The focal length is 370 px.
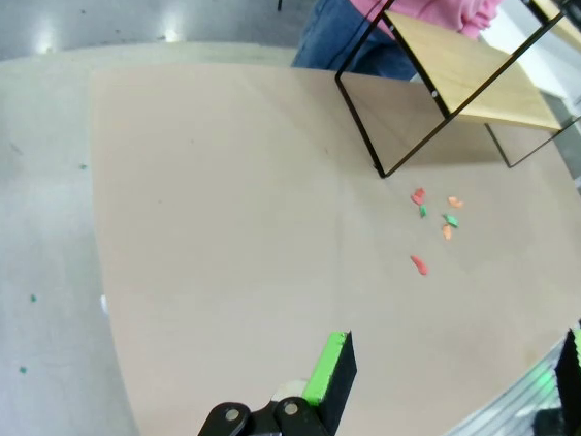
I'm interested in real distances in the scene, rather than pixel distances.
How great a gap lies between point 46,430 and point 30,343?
0.244m

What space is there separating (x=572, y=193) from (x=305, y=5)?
2.054 meters

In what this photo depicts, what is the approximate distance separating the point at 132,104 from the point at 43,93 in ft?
3.486

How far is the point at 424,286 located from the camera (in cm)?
52.7

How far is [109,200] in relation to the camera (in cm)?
36.2

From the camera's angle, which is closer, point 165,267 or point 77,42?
point 165,267

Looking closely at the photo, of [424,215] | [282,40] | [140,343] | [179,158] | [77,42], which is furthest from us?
[282,40]

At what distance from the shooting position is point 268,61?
1.818 metres

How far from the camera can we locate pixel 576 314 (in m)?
0.675

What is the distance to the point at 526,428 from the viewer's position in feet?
2.180

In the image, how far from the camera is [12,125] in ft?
3.372

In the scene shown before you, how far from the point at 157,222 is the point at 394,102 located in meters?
0.514

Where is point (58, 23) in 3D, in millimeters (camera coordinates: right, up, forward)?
(-1038, 892, 1285)

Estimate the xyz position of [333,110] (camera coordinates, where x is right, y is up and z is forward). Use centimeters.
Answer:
(7.2, 18.3, 61.1)

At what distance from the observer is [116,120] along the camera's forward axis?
40.9cm

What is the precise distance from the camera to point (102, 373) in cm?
88.4

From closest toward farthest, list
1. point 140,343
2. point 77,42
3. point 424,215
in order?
point 140,343, point 424,215, point 77,42

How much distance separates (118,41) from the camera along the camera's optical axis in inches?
54.93

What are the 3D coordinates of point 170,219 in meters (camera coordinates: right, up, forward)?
(-0.130, 0.000, 0.389)

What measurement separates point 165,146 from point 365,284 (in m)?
0.313

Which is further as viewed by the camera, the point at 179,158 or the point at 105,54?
the point at 105,54

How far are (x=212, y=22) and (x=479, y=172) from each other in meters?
1.599

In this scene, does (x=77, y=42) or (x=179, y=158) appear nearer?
(x=179, y=158)
